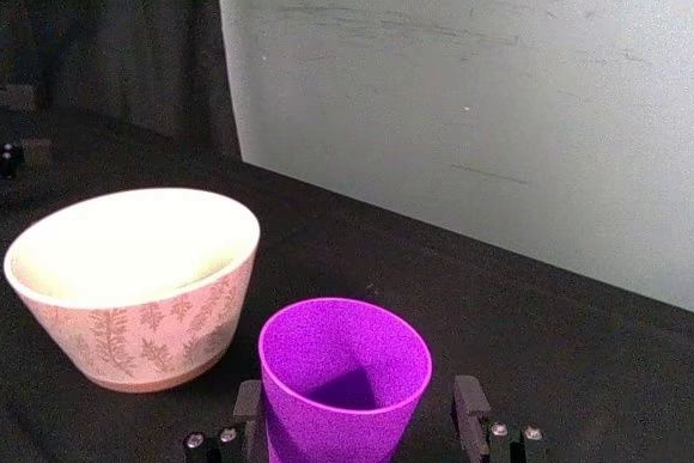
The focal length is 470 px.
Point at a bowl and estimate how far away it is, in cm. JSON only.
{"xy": [137, 280], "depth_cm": 32.7}
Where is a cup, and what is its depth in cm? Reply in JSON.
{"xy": [345, 370], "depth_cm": 16.7}
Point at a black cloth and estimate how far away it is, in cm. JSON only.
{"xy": [577, 410], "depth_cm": 28.0}
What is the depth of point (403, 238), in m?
0.43
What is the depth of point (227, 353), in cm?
30.1
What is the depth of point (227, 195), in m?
0.50
